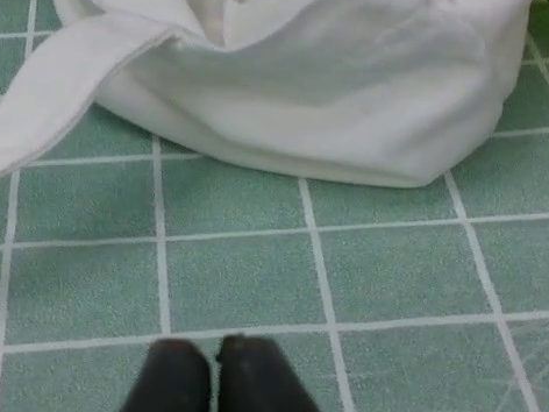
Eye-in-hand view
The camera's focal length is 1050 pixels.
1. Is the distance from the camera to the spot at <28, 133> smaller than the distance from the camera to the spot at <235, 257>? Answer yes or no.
yes
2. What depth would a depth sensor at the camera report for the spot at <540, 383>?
29.2 centimeters
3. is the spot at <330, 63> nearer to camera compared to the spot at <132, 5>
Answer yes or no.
yes
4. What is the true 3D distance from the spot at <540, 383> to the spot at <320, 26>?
11.3 centimeters
